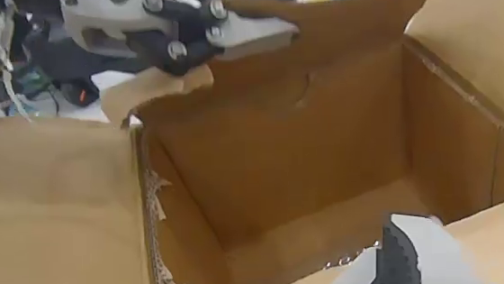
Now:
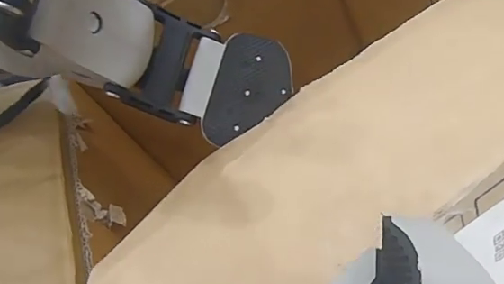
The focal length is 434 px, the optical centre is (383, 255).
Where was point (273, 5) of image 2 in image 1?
[345, 105]
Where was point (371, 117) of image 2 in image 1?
out of view
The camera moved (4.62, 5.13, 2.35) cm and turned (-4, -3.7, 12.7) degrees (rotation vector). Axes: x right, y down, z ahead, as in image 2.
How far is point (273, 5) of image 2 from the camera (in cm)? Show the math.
Same point in image 1: (345, 105)
Lens distortion: too large to triangulate
Depth by eye ≈ 32.9 cm
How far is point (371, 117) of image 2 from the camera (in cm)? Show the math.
Same point in image 1: out of view, so can't triangulate
Depth by eye ≈ 17.2 cm
